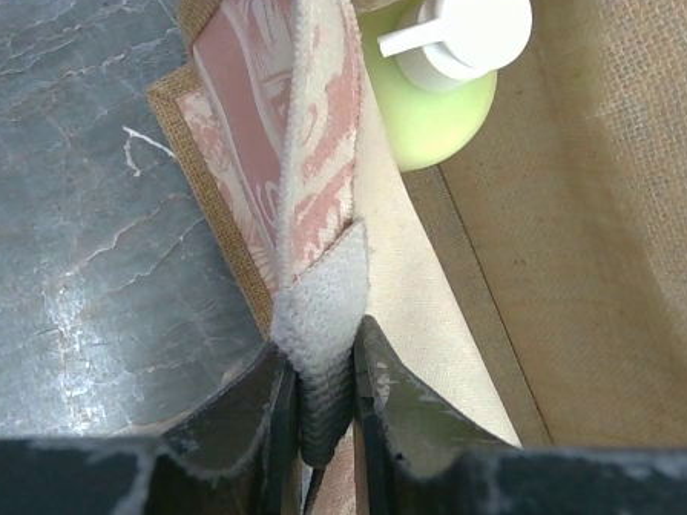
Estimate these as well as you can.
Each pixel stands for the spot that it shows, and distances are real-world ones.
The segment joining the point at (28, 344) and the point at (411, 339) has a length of 21.5cm.
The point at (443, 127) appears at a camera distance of 21.4cm.
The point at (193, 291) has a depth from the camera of 31.1cm.
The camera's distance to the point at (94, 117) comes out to 29.2cm.
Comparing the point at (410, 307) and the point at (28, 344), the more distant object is the point at (28, 344).
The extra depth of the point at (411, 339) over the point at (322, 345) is 4.9cm.
